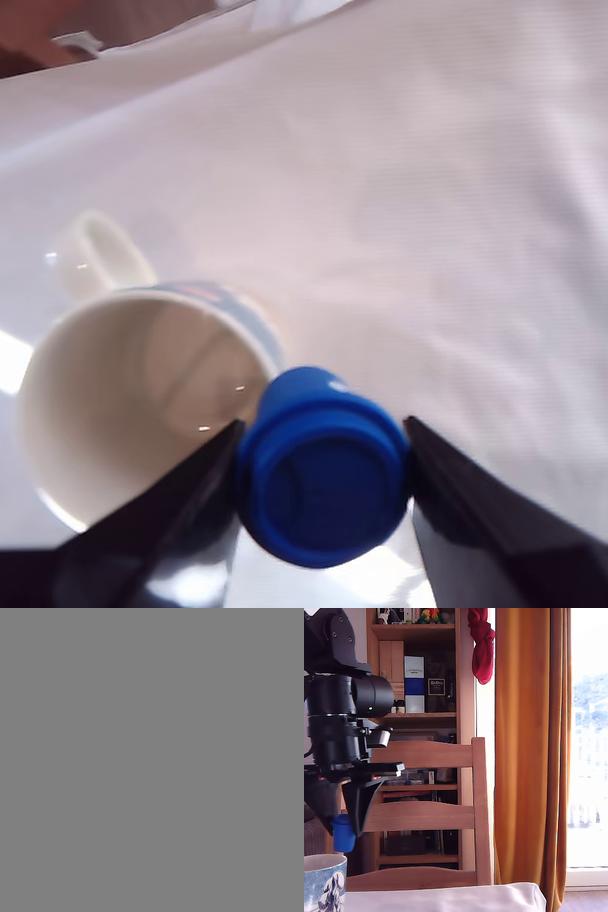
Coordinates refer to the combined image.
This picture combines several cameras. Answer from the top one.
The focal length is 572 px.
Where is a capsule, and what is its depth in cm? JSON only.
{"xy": [322, 480], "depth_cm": 10.4}
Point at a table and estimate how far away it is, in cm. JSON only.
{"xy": [460, 202], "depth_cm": 24.0}
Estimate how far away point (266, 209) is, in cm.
24.2
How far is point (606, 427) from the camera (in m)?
0.255
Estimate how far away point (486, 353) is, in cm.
25.1
